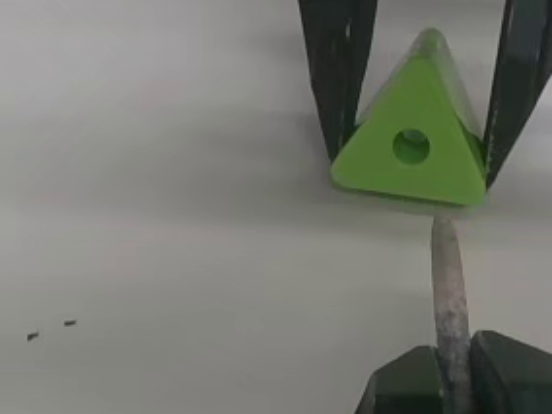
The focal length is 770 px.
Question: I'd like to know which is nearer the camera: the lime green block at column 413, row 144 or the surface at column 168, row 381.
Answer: the surface at column 168, row 381

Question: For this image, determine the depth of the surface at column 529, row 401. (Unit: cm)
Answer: about 7.1 cm

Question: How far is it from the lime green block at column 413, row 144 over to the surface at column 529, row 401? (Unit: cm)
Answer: about 9.6 cm

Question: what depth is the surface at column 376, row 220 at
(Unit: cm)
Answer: about 15.7 cm

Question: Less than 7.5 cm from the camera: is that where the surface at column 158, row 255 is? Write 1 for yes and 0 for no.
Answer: 0

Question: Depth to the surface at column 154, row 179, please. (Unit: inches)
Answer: about 6.8 in

